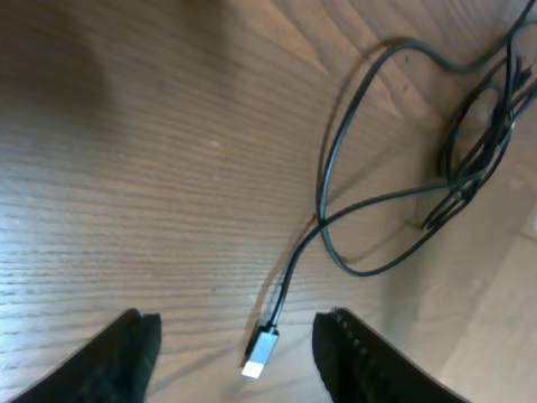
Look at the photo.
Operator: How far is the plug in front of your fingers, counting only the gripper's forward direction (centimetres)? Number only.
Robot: 11.2
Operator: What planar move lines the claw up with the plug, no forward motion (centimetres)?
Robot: 1.8 to the right / 12.6 down
